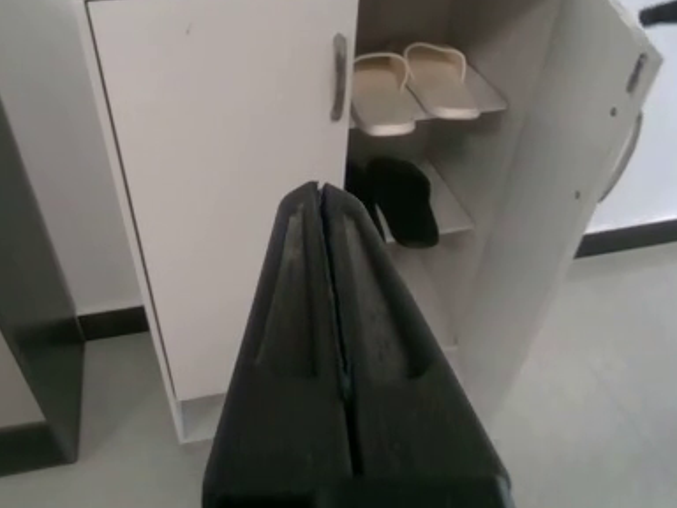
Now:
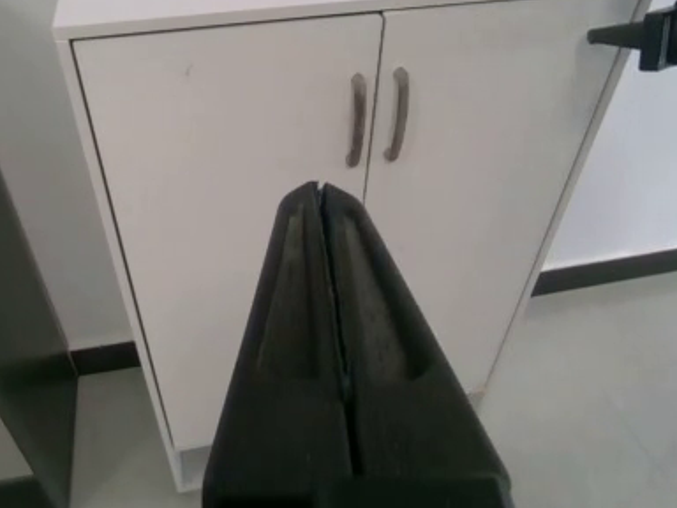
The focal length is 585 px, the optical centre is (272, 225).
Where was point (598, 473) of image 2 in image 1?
[575, 427]
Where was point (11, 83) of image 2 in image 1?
[26, 55]
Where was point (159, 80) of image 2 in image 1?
[163, 38]
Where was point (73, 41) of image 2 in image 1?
[88, 1]
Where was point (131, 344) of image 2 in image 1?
[138, 308]
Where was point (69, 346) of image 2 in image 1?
[77, 311]
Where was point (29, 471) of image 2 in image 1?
[42, 418]
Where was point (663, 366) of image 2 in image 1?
[640, 330]
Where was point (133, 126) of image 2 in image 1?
[140, 80]
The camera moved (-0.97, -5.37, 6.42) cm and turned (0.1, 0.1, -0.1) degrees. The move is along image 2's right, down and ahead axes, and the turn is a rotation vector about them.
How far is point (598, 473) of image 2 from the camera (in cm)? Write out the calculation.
Match in image 1: (575, 427)
Lens distortion: small
Corrected for the turn = (575, 427) rotated by (-0.1, -0.1, 0.1) degrees = (574, 428)
Disparity in y = 428 − 473 = -45 px
Pixels from centre = 428 − 225 = 203 px
Depth = (focal length × move down − pixels from centre × move ahead) ÷ disparity = (585 × (-5.37) − 203 × 6.42) ÷ (-45) = (-3141.45 − 1303.26) ÷ (-45) = -4444.71 ÷ (-45) = 98.8 cm
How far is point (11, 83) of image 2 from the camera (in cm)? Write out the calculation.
Match in image 1: (26, 55)
Lens distortion: small
Corrected for the turn = (26, 55) rotated by (-0.1, -0.1, 0.1) degrees = (25, 56)
Disparity in y = 56 − 83 = -27 px
Pixels from centre = 56 − 225 = -169 px
Depth = (focal length × move down − pixels from centre × move ahead) ÷ disparity = (585 × (-5.37) − (-169) × 6.42) ÷ (-27) = (-3141.45 − (-1084.98)) ÷ (-27) = -2056.47 ÷ (-27) = 76.2 cm
